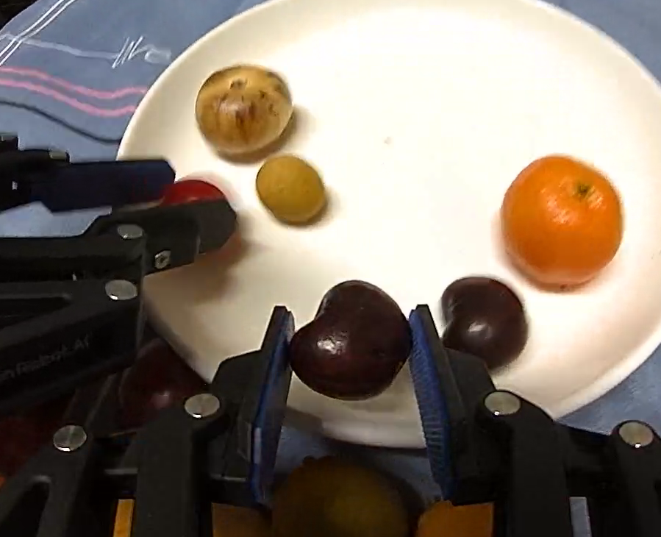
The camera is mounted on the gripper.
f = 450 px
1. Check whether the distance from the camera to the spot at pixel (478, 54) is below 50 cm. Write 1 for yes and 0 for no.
1
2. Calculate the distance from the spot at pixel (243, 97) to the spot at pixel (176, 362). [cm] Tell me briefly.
About 11.3 cm, straight-line.
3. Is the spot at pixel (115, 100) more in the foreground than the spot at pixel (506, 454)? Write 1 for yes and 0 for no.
0
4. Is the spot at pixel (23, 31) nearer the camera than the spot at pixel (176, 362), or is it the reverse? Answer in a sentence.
The spot at pixel (176, 362) is closest.
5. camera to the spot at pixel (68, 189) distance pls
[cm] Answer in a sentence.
The spot at pixel (68, 189) sits about 13.5 cm away.
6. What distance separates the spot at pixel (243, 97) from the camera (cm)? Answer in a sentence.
It's 18.1 cm away.
